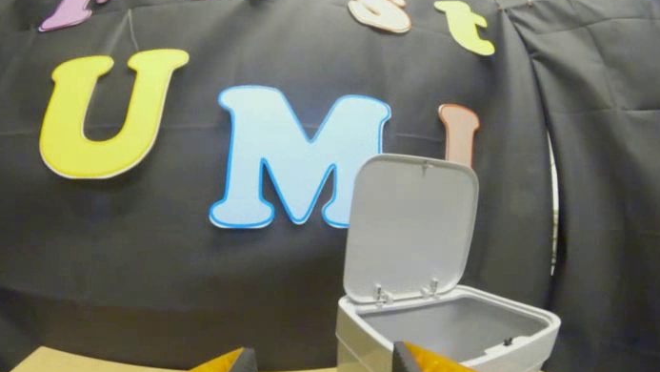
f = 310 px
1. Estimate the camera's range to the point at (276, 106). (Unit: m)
The point at (276, 106) sits about 0.630 m away.
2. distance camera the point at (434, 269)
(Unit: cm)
Roughly 41.2 cm from the viewpoint.
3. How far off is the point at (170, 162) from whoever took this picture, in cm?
Roughly 55.2 cm from the viewpoint.
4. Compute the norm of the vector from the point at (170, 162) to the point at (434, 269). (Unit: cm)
Estimated: 53.2 cm.
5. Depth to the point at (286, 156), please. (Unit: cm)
Estimated at 62.6 cm.
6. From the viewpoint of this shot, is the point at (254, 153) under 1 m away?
yep
